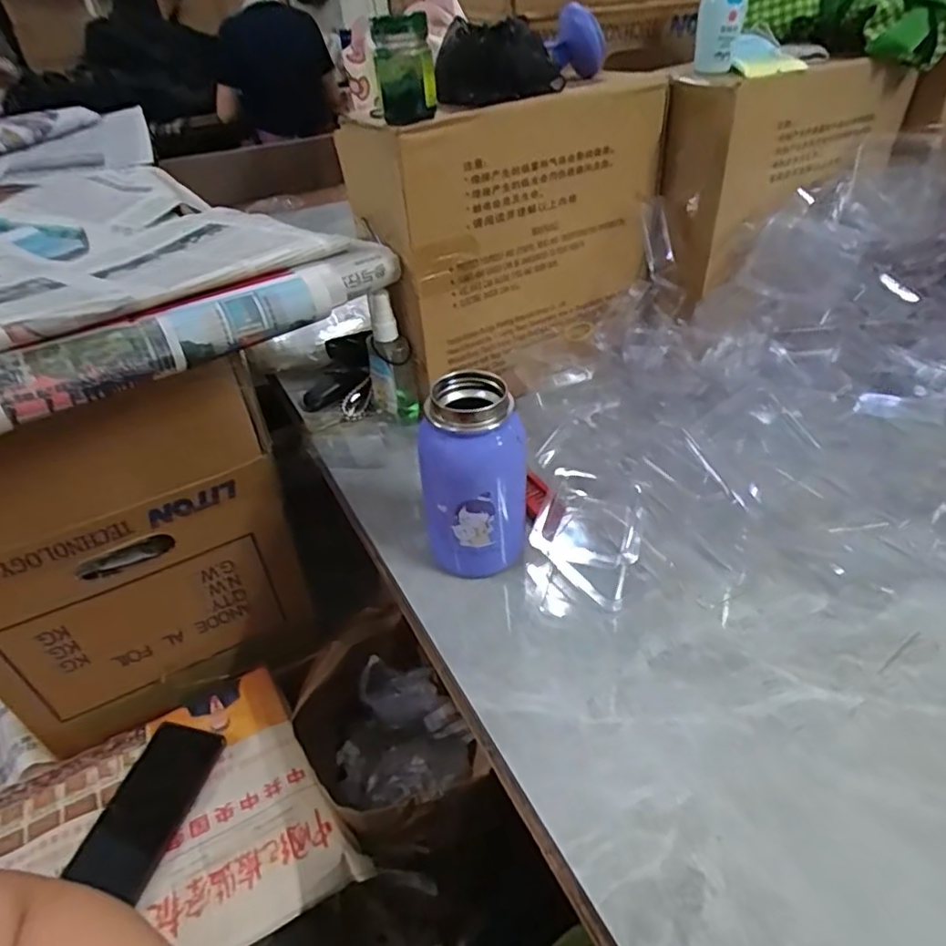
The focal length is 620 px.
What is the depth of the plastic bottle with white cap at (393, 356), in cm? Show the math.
Edge pixels: (380, 290), (400, 421)
Physical size ≈ 12.8 cm
Size in the image = √((400 - 380)² + (421 - 290)²) = 133 px
Distance = focal length · physical size / size in the image = 620 · 12.8 / 133 = 59.7 cm
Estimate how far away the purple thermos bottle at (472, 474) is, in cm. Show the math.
Edge pixels: (472, 370), (472, 579)
Physical size ≈ 14.7 cm
Size in the image = 579 - 370 = 209 px
Distance = focal length · physical size / size in the image = 620 · 14.7 / 209 = 43.6 cm
